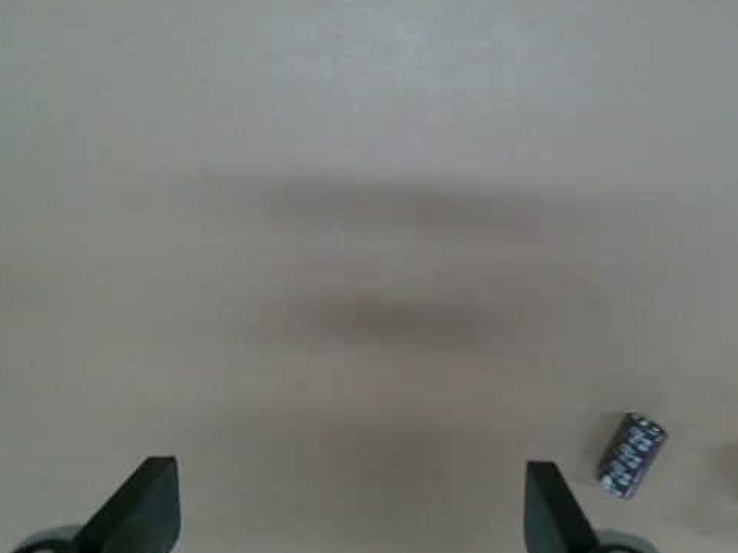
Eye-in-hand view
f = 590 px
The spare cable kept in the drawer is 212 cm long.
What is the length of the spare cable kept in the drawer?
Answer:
The spare cable is 212 cm long.
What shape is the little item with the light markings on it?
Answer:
A short cylinder.
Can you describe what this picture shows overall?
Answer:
A plain, pale greyish-beige surface fills most of the view, with soft blurry shadows across the middle. A small dark object with light markings lies toward the lower right, and the dark tips of a gripper poke in along the bottom edge.
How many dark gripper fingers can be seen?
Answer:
There are two gripper fingers in view.
